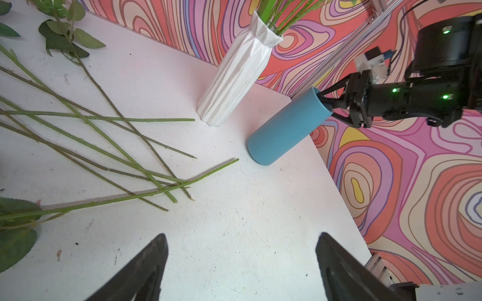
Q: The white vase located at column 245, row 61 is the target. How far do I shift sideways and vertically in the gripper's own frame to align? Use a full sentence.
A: To line the gripper up with the white vase located at column 245, row 61 in its own frame, it should move 0.6 cm right and 8.2 cm up.
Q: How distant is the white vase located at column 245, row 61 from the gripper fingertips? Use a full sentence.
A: The white vase located at column 245, row 61 is located 30.0 cm from the end effector's fingertips.
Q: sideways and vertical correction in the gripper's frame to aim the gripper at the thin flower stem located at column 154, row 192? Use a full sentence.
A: To center the thin flower stem located at column 154, row 192 on the tool axis, the gripper moves 14.0 cm left and 9.4 cm down.
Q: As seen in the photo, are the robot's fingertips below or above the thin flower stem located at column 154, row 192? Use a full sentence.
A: In the photo, the robot's fingertips are below the thin flower stem located at column 154, row 192.
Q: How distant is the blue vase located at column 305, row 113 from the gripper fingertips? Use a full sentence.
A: The blue vase located at column 305, row 113 is located 32.0 cm from the end effector's fingertips.
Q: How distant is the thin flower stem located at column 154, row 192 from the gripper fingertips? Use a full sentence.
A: The thin flower stem located at column 154, row 192 is located 22.5 cm from the end effector's fingertips.
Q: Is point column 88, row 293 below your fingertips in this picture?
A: Yes.
